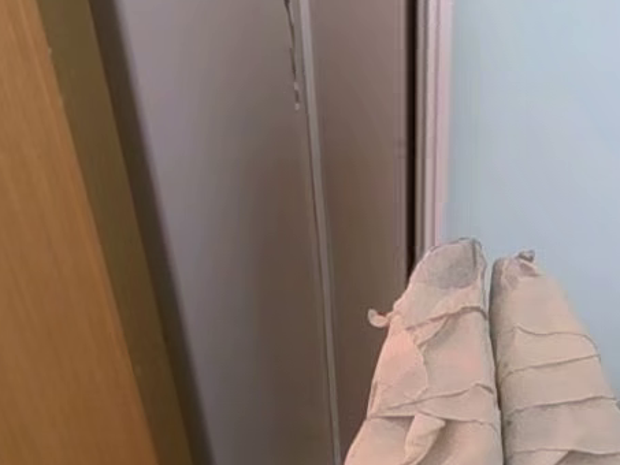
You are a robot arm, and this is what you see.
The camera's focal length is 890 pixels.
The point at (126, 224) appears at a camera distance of 0.45 m.
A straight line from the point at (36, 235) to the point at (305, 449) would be 0.26 m long.
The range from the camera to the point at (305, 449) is 0.61 m.
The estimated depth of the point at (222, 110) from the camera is 0.48 m.
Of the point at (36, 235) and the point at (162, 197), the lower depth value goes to the point at (36, 235).
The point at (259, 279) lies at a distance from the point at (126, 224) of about 0.12 m.
